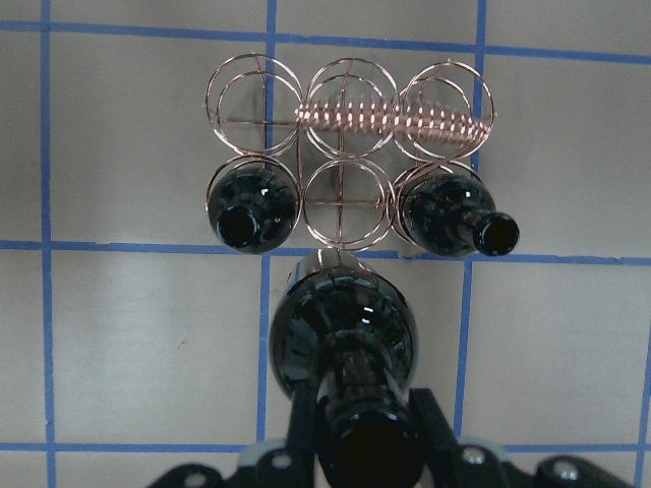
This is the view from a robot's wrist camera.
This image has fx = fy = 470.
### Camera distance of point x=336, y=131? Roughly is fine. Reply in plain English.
Relative to the camera, point x=336, y=131 sits at a depth of 54 centimetres.

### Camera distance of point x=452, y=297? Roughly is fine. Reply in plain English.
Relative to the camera, point x=452, y=297 sits at a depth of 56 centimetres.

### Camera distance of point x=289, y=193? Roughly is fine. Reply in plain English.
Relative to the camera, point x=289, y=193 sits at a depth of 38 centimetres.

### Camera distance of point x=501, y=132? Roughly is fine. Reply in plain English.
Relative to the camera, point x=501, y=132 sits at a depth of 55 centimetres.

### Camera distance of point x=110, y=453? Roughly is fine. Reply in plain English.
Relative to the camera, point x=110, y=453 sits at a depth of 55 centimetres.

